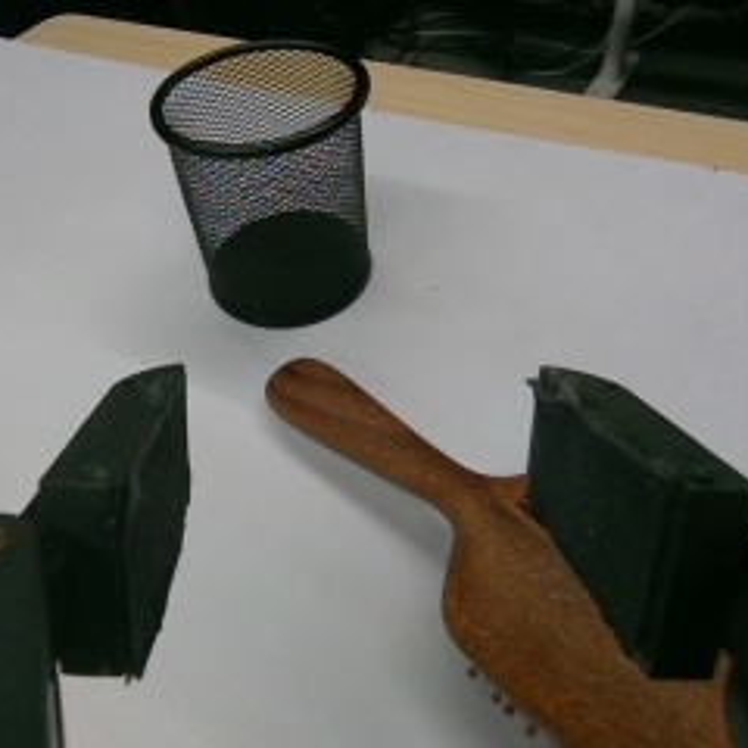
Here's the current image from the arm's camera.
(1) Would it be accurate to say the cup is farther from the camera than the brown wooden hairbrush? Return JSON.
Solution: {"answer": "yes"}
(2) Suppose you list the objects from nearest to farthest relative to the camera. Is the cup listed later than the brown wooden hairbrush? Return JSON.
Solution: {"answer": "yes"}
(3) From the point of view of a person staring straight into this camera, is the brown wooden hairbrush toward their left or right? Return JSON.
Solution: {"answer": "left"}
(4) If the brown wooden hairbrush shifted slightly left in the frame, would the horizontal distance between the brown wooden hairbrush and the cup shrink? Return JSON.
Solution: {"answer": "yes"}
(5) Would nudging the camera rightward bring the cup closer to the middle of the view? Return JSON.
Solution: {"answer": "no"}
(6) If pixels are streamed from the bottom row upward, does the brown wooden hairbrush arrive before the cup? Return JSON.
Solution: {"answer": "yes"}
